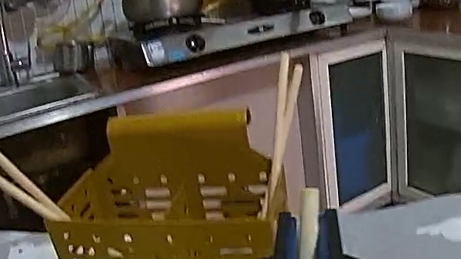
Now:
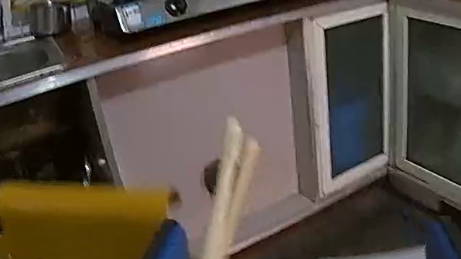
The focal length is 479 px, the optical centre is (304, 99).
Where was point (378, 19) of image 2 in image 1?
[377, 55]
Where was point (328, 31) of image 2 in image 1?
[332, 66]
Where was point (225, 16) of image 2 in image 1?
[239, 53]
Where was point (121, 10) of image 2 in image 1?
[146, 45]
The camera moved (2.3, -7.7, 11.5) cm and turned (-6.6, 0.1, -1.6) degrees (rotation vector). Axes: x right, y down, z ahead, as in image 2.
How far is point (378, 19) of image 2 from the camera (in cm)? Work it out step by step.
In image 1: (377, 55)
Lens distortion: small
With the camera's turn undone = (377, 55) rotated by (6.6, -0.1, 1.6) degrees = (379, 1)
Disparity in y = 1 − 19 = -18 px
Pixels from centre = 1 − 99 = -98 px
Depth = (focal length × move down − pixels from centre × move ahead) ÷ disparity = (479 × (-7.7) − (-98) × 11.5) ÷ (-18) = (-3688.3 − (-1127)) ÷ (-18) = -2561.3 ÷ (-18) = 142.3 cm
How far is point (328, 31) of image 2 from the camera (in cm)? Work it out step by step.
In image 1: (332, 66)
Lens distortion: small
With the camera's turn undone = (332, 66) rotated by (6.6, -0.1, 1.6) degrees = (333, 11)
Disparity in y = 11 − 31 = -20 px
Pixels from centre = 11 − 99 = -88 px
Depth = (focal length × move down − pixels from centre × move ahead) ÷ disparity = (479 × (-7.7) − (-88) × 11.5) ÷ (-20) = (-3688.3 − (-1012)) ÷ (-20) = -2676.3 ÷ (-20) = 133.8 cm
